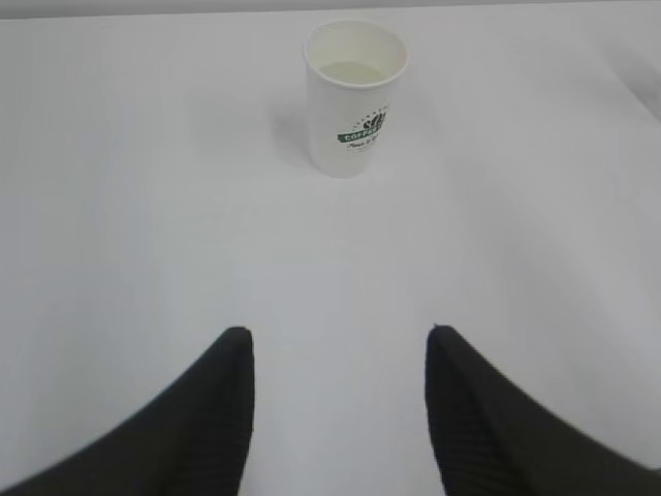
Question: 2 in wide hole, the paper cup at pixel column 355, row 98 pass or not
A. No B. Yes
Answer: A

Question: Actual length of the paper cup at pixel column 355, row 98, please.
A. 5.2 in B. 7.8 in C. 3.5 in
Answer: A

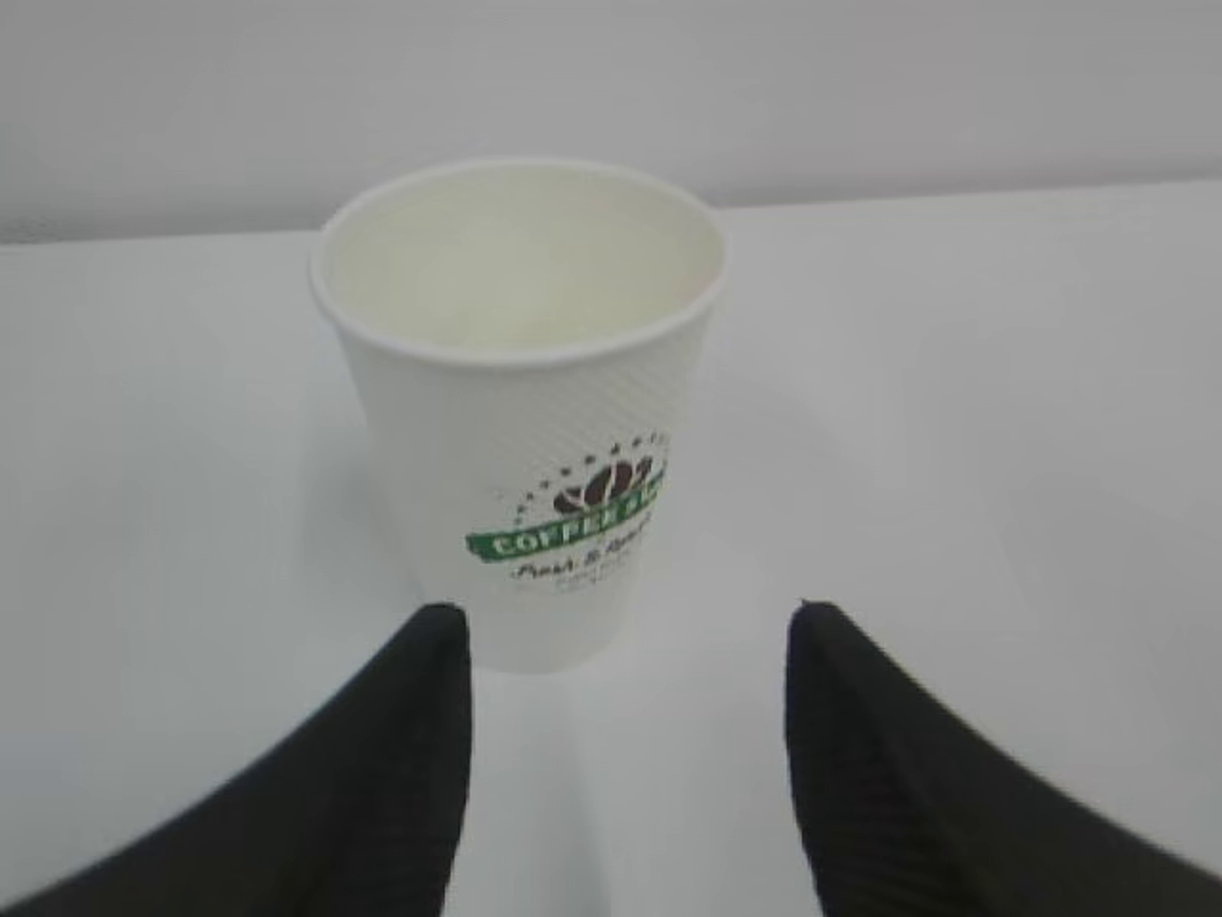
Question: Actual length of the cup at pixel column 518, row 402, please.
A. 9.4 in B. 4.5 in
Answer: B

